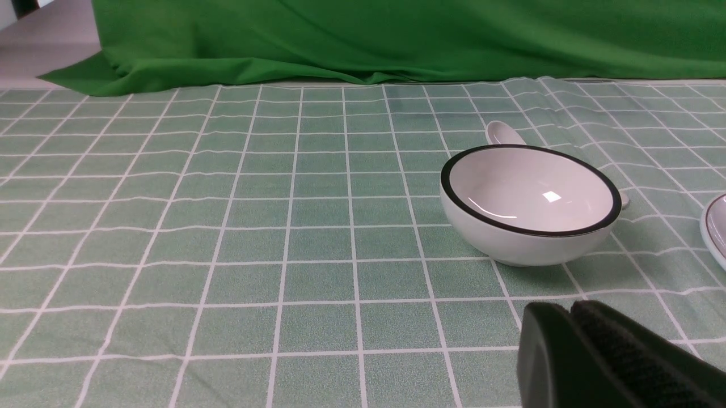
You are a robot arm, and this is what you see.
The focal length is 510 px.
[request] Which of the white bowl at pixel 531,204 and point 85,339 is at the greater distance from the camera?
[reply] the white bowl at pixel 531,204
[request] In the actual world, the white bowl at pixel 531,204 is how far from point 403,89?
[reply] 28.4 centimeters
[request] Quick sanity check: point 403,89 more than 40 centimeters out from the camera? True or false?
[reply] true
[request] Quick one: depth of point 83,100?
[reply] 55.8 centimeters
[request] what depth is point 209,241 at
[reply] 36.3 centimeters
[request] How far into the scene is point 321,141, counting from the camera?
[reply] 49.3 centimeters
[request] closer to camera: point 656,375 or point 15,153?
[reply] point 656,375
